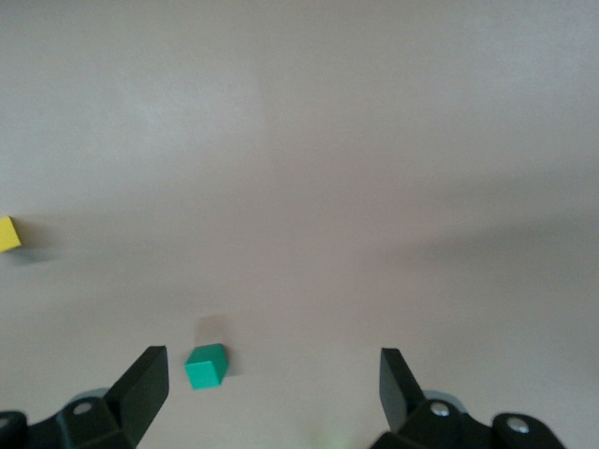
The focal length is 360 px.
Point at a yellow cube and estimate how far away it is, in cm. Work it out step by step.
Pixel: (7, 233)
Opposite edges: (11, 218), (11, 249)
Size in pixels = 249 - 218 = 31 px
Real size: about 5.0 cm
Depth = focal length * real size / size in pixels = 360 * 5.0 / 31 = 58.1 cm
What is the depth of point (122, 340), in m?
0.624
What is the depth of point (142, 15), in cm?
48.5
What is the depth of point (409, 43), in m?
0.468
